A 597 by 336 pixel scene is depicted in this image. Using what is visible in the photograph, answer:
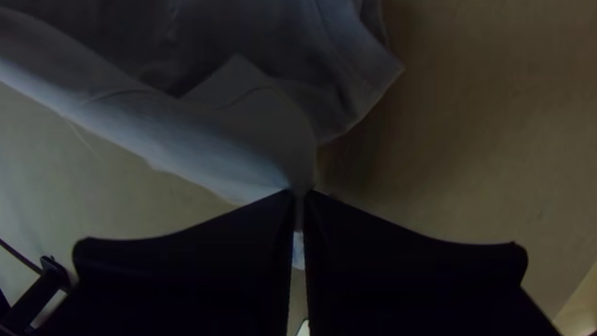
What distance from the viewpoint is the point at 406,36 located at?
0.165m

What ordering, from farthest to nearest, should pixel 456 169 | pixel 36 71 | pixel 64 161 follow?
pixel 64 161, pixel 456 169, pixel 36 71

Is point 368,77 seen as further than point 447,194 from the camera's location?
No

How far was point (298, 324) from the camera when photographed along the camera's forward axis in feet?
0.894

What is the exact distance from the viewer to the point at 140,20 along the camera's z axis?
0.168 m

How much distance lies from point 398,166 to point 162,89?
0.154 metres

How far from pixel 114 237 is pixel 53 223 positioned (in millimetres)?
91

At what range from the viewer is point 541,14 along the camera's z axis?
0.484 ft

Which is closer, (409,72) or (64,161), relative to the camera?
(409,72)

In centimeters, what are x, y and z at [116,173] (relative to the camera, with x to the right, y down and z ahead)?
(-13.9, 0.9, 21.9)

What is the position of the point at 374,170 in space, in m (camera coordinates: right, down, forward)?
(0.048, 0.002, 0.202)

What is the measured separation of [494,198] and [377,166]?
0.324ft

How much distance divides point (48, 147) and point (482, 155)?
0.345 m

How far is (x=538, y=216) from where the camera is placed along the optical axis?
211 mm

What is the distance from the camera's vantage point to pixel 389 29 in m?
0.164

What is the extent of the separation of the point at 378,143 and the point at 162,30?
152mm

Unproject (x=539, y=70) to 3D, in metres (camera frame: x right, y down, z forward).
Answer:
(0.164, -0.058, 0.164)

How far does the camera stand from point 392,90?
17.9 centimetres

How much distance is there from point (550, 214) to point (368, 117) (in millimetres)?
190

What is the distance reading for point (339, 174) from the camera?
0.670 ft

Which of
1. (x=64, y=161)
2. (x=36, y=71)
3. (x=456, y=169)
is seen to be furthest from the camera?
(x=64, y=161)

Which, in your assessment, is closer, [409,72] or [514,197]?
[409,72]

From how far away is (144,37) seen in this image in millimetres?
172
